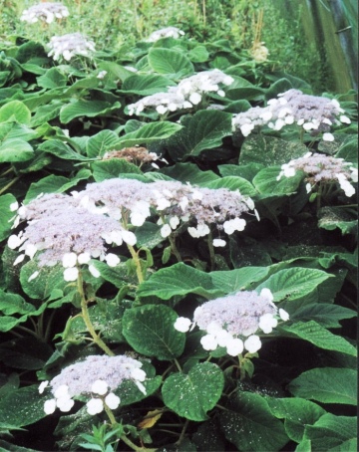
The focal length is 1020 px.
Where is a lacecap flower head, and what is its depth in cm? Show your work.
Location: (234, 321)
Endpoints: (176, 329), (285, 312)
Apparent size = √((285 - 176)² + (329 - 312)²) = 110 px
Real size ≈ 13.5 cm
Depth = focal length × real size / apparent size = 1020 × 13.5 / 110 = 125.2 cm
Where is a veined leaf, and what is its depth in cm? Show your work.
Location: (153, 332)
Endpoints: (125, 312), (181, 351)
Apparent size = √((181 - 125)² + (351 - 312)²) = 68 px
Real size ≈ 9.4 cm
Depth = focal length × real size / apparent size = 1020 × 9.4 / 68 = 141.0 cm
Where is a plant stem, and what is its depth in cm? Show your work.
Location: (88, 320)
Endpoints: (79, 269), (109, 355)
Apparent size = √((109 - 79)² + (355 - 269)²) = 91 px
Real size ≈ 12.4 cm
Depth = focal length × real size / apparent size = 1020 × 12.4 / 91 = 139.0 cm
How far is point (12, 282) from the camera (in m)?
1.629
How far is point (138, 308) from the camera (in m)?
1.381
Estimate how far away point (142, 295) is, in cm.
137.3
